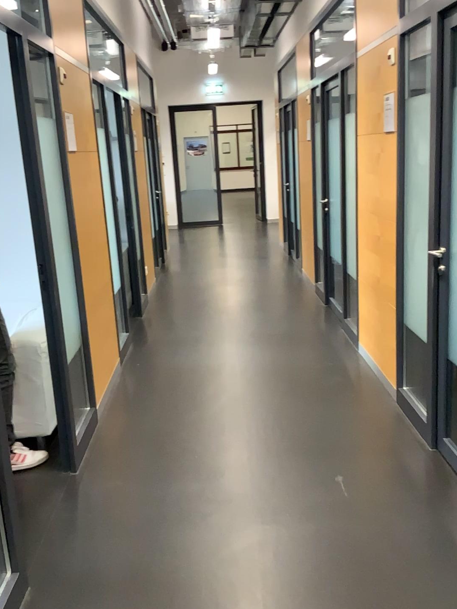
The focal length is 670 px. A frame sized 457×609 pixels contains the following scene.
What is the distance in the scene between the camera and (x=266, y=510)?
2.92 m

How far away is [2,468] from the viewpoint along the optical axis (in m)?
2.31

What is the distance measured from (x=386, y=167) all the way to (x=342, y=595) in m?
2.51

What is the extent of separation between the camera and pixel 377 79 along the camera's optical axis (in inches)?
163

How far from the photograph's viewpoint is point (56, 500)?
3.12m

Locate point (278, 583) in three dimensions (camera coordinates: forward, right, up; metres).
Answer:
(2.43, 0.18, -1.01)

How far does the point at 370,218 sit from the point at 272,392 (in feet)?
4.30

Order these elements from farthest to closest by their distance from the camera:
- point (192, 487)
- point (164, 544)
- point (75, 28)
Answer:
point (75, 28) > point (192, 487) > point (164, 544)

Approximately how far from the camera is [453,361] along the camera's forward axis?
11.1ft

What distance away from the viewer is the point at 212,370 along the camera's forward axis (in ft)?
15.7

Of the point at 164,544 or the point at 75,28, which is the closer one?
the point at 164,544

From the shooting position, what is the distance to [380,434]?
12.0 feet

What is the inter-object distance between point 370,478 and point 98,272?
208 centimetres

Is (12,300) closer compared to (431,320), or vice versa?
(431,320)

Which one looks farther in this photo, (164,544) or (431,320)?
(431,320)

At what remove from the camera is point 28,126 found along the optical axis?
3.97 meters

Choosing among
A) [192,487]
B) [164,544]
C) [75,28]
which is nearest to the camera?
[164,544]

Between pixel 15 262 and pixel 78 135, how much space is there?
1005 mm

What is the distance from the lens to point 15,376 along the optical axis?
344cm

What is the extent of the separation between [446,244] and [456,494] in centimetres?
114

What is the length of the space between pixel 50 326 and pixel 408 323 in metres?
2.00

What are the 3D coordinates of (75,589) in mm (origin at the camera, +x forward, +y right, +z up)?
(2462, -557, -1041)

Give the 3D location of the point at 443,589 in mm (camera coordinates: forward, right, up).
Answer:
(2342, 750, -994)
